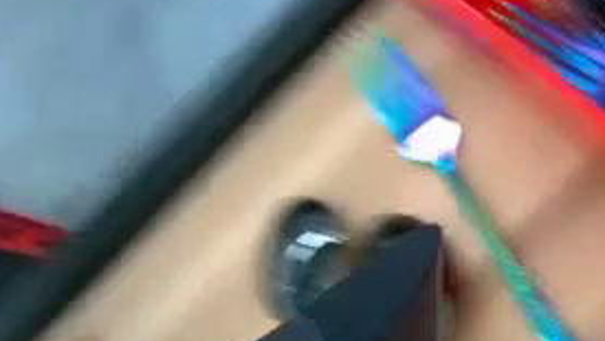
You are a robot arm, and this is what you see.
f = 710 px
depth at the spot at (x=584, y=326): 24.1 cm
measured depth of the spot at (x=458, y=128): 30.0 cm
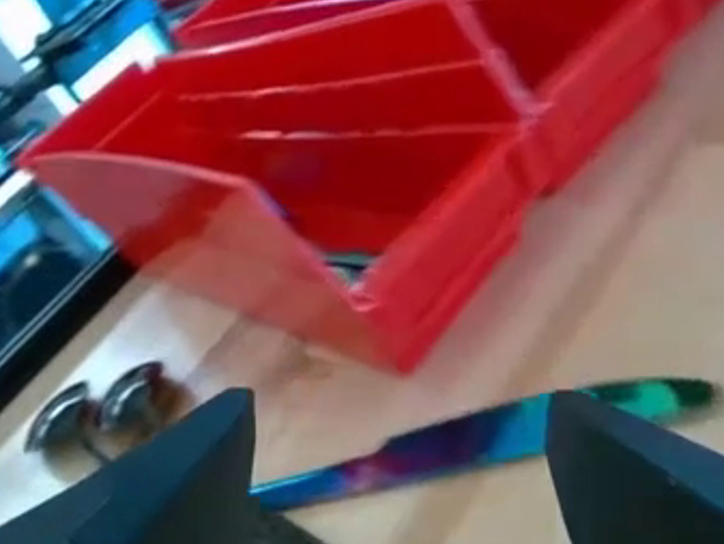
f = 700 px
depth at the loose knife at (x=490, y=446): 22.0 cm
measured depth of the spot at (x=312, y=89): 33.2 cm
